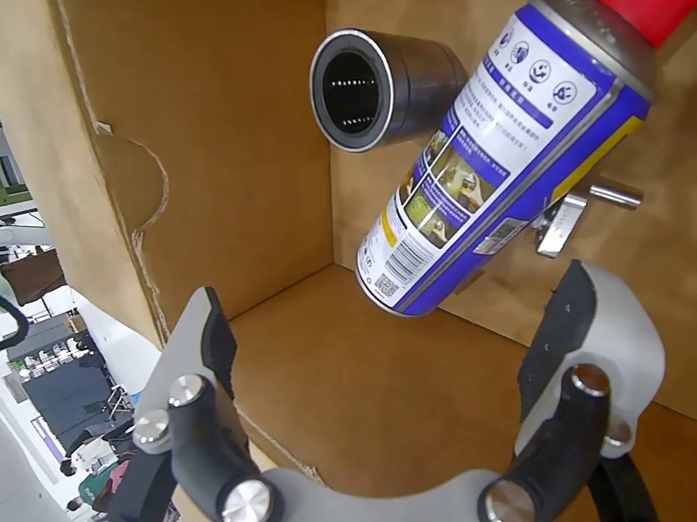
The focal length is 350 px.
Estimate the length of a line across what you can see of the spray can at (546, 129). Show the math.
Actual span: about 5.9 cm
Edge pixels: (471, 75), (594, 163)
Span in the image = sqrt((594 - 471)^2 + (163 - 75)^2) = 151 px
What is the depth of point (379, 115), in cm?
15.0
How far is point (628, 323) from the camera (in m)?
0.08
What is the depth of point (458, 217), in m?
0.15
